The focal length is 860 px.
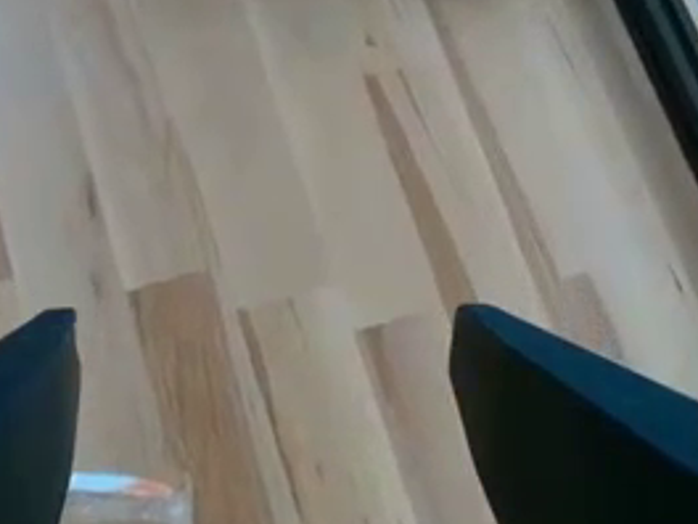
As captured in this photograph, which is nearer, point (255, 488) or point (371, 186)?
point (255, 488)

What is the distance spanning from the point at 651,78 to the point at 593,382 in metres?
0.393

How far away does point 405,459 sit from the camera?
380 millimetres

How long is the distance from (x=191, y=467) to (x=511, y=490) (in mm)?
278

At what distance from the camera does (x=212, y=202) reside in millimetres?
380

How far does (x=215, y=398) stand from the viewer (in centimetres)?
36.4

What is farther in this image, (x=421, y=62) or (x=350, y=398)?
(x=421, y=62)

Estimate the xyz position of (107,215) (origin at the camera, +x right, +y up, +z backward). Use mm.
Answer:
(-106, 20, -366)

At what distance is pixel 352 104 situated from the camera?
15.97 inches

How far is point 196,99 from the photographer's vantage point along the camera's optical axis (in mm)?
387

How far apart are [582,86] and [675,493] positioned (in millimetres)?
390

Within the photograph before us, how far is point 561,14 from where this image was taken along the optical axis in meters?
0.443

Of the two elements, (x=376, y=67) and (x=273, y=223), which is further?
(x=376, y=67)

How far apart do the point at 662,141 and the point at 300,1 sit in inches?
7.39

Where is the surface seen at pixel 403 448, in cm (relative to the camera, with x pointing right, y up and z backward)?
(2.1, -7.8, -38.0)

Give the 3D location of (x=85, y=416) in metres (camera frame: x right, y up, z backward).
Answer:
(-0.109, -0.064, -0.348)

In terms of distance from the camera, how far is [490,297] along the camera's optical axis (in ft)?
1.324

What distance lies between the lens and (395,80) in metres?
0.414

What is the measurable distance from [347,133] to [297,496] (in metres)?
0.162

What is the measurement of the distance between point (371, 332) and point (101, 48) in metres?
0.178

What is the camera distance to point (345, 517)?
0.368m
